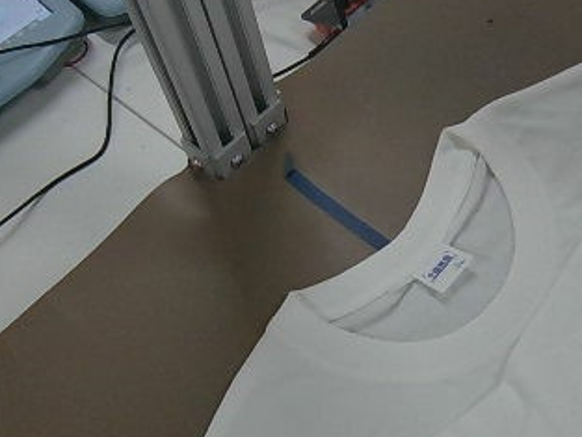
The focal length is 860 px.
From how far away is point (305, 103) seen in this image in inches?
23.80

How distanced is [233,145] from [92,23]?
0.330 meters

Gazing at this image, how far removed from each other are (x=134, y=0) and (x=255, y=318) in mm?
189

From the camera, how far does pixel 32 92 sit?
81.0cm

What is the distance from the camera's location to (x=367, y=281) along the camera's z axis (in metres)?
0.516

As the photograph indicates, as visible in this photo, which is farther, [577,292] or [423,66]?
[423,66]

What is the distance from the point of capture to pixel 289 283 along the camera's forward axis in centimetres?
52.6

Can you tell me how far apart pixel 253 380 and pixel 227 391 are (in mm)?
16

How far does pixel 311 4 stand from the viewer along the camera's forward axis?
2.628ft

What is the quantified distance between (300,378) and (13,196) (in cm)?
36.4

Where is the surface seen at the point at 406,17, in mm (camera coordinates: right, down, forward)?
(84, -145, 634)

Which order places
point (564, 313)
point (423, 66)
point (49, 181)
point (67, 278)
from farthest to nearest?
point (49, 181) → point (423, 66) → point (67, 278) → point (564, 313)

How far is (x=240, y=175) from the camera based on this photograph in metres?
0.578

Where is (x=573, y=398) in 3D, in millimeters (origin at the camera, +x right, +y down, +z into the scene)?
(152, 97, 450)

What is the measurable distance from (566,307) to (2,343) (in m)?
0.337

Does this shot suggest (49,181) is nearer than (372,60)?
No

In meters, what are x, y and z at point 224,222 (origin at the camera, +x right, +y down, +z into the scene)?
(-0.042, 0.003, 0.560)

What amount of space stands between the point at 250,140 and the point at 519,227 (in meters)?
0.185

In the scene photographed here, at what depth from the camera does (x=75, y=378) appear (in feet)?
1.696

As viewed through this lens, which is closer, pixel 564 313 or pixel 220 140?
pixel 564 313

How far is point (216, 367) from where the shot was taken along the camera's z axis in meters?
0.503

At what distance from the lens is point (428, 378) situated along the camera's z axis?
0.474 metres

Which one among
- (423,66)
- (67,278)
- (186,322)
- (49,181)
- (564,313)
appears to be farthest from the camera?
(49,181)
